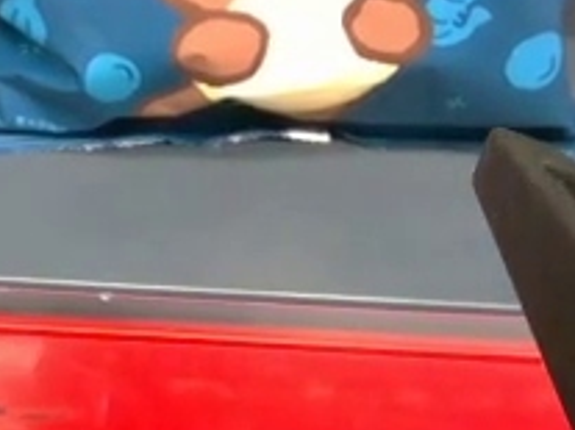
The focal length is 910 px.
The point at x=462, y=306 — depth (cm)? It's about 24.4cm away.
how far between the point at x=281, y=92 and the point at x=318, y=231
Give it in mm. ~41mm
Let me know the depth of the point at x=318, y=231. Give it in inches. That's 10.1in.
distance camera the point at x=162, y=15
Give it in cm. That's 24.8cm.
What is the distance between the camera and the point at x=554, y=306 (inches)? Its depth is about 4.5in.
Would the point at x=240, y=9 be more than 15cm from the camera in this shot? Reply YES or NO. YES
